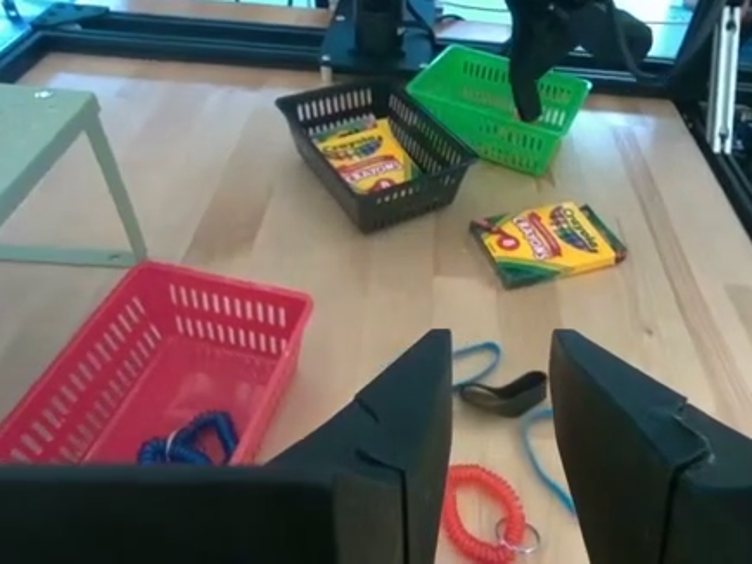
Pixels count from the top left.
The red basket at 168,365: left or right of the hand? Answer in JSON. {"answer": "left"}
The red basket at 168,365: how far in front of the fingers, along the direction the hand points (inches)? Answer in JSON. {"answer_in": 8.2}
